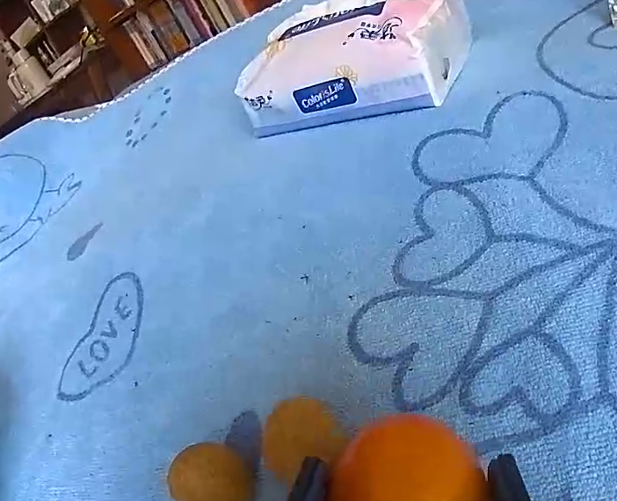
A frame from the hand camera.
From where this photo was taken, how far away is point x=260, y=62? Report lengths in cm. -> 32.3cm.
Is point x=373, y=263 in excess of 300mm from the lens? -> No.
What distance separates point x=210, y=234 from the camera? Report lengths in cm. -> 28.9cm.
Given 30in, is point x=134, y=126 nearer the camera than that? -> Yes.
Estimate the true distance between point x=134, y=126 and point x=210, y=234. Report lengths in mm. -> 259mm.
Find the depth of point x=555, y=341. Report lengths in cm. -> 14.9cm.
